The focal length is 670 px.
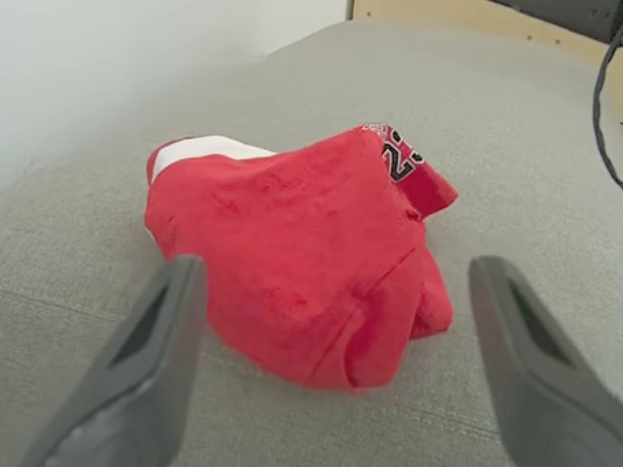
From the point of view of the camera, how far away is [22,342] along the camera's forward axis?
435mm

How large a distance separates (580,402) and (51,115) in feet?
3.054

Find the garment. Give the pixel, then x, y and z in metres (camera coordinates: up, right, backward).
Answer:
(296, 253), at (-0.011, -0.007, -0.348)

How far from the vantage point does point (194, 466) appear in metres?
0.402

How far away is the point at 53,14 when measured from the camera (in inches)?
33.90

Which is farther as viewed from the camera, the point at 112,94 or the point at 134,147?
the point at 112,94

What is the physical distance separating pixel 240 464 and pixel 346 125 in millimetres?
370

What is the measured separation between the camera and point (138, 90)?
1078 millimetres

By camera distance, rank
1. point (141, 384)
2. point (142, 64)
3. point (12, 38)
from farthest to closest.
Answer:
1. point (142, 64)
2. point (12, 38)
3. point (141, 384)

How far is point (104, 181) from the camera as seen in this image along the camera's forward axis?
20.84 inches

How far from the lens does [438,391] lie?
0.369 m

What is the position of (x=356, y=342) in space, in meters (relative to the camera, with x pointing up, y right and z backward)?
(-0.053, 0.022, -0.325)

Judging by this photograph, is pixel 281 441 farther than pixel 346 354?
Yes

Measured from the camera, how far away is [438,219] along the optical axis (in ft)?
1.614

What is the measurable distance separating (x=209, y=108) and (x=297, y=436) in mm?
406

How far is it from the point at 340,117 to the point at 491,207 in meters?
0.219

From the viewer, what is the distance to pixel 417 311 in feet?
1.070

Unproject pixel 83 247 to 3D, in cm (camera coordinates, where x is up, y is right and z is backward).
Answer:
(-0.9, -15.3, -45.8)
